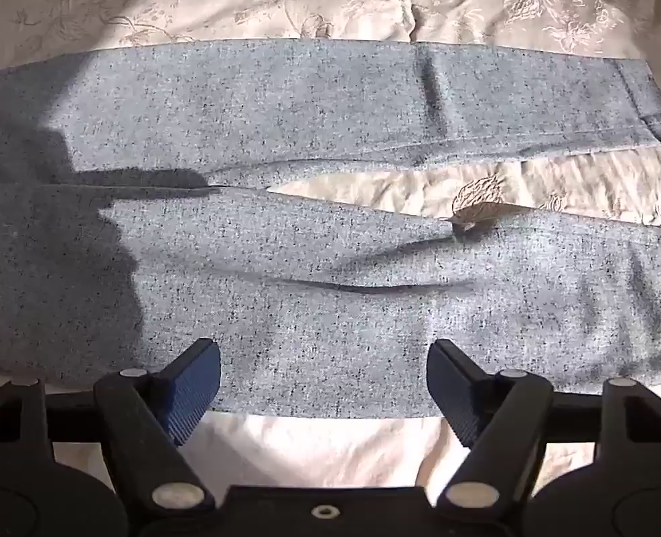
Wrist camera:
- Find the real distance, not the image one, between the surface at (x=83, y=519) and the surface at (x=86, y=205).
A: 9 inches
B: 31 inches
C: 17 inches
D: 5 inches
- C
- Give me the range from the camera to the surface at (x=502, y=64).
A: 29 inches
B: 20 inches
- B
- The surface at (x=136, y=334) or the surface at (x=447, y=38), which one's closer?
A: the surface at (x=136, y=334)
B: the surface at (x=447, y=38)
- A
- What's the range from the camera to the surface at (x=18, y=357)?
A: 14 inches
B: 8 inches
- A
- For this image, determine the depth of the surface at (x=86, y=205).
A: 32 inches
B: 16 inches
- B
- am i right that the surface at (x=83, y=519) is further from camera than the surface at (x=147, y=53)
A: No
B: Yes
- A
